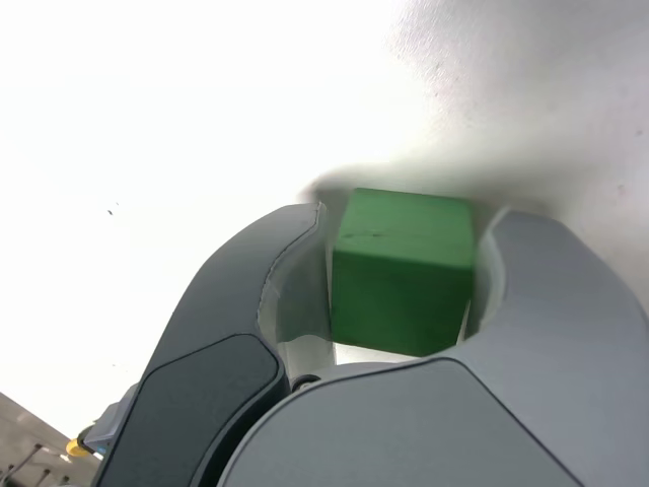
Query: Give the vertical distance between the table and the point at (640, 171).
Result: 0.0 inches
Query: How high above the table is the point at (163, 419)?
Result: 3.9 inches
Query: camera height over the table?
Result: 5.0 inches
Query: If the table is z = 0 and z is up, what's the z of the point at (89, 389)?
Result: 0.0 inches
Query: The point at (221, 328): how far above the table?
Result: 3.2 inches
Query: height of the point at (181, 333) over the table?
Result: 3.3 inches
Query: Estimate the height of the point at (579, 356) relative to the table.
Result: 3.2 inches
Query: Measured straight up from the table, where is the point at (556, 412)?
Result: 3.6 inches
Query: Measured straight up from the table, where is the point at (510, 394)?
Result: 3.5 inches
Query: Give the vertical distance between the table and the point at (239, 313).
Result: 3.0 inches
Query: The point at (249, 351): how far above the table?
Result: 3.4 inches
